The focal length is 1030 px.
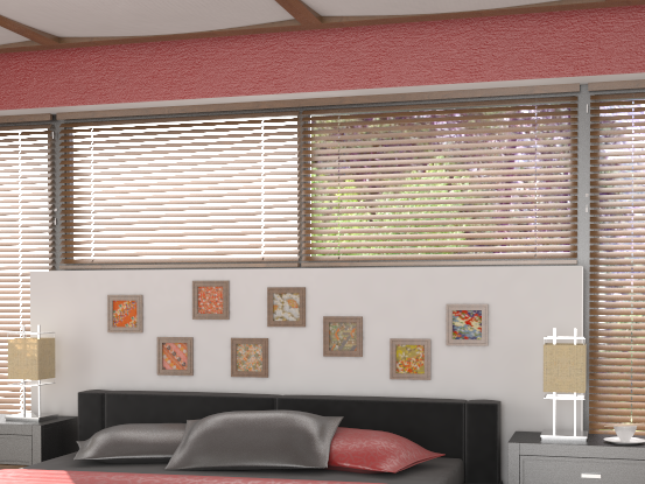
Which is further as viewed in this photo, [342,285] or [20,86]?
[20,86]

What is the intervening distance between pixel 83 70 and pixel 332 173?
149cm

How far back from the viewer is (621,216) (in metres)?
5.09

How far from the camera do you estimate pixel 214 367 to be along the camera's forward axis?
5294 millimetres

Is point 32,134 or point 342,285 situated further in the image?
point 32,134

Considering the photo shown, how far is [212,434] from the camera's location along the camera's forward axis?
4.45 meters

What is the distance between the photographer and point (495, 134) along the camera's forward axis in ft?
17.5

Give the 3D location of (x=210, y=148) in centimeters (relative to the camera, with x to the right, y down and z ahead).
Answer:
(-61, -50, 567)

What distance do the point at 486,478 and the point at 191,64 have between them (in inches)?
103

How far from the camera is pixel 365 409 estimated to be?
4.88 m

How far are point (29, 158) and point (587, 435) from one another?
345 centimetres

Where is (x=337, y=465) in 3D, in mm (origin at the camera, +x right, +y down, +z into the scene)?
(64, 947, 4323)

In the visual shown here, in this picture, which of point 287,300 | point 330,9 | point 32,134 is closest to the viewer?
point 330,9

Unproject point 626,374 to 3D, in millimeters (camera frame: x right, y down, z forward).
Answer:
(1485, 649, 5034)

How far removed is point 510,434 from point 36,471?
7.18 feet

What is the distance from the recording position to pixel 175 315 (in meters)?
5.37

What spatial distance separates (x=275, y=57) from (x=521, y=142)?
1326 mm

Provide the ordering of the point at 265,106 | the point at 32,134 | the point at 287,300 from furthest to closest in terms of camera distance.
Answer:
the point at 32,134, the point at 265,106, the point at 287,300

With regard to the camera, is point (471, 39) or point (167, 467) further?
point (471, 39)

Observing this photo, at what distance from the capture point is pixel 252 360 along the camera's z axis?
5.24m

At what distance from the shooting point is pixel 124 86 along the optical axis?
5.62m

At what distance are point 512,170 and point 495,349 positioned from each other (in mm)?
928

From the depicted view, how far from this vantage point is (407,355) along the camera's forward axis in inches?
198
